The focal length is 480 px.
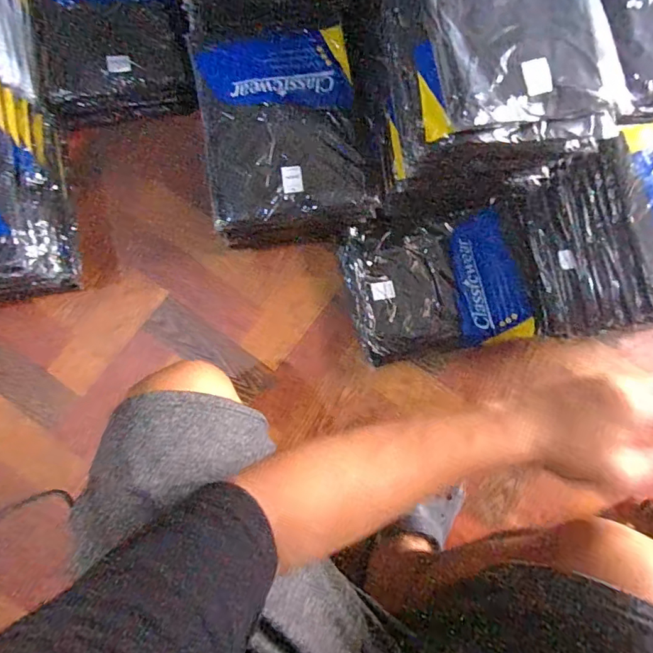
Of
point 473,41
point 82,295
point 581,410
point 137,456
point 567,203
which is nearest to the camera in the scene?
point 581,410

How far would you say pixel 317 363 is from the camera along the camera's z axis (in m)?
0.78

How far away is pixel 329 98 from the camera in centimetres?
63.9

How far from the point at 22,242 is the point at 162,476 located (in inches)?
14.73

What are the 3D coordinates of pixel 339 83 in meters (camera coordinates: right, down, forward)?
(0.016, -0.346, 0.647)

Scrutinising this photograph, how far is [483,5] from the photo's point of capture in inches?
19.60

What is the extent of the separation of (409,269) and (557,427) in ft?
1.35

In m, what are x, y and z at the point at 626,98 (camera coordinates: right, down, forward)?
(0.329, -0.255, 0.533)

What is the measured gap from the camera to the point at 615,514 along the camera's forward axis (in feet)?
2.67

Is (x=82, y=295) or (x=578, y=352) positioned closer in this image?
(x=82, y=295)

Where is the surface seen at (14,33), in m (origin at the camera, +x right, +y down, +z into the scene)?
(-0.480, -0.451, 0.659)

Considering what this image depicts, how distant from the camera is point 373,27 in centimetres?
63.0

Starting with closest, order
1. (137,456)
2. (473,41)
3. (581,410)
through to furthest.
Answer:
1. (581,410)
2. (137,456)
3. (473,41)

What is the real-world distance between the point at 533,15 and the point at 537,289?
15.35 inches

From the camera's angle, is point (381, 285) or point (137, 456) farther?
point (381, 285)

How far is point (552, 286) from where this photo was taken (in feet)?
2.43

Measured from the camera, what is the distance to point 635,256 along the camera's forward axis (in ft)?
1.79

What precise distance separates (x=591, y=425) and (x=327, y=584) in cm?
25.9

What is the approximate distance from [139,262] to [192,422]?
0.42 meters

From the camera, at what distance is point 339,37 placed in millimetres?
640

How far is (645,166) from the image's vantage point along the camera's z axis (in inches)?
21.28

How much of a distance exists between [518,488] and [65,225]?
840mm

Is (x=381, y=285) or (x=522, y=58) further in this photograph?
(x=381, y=285)
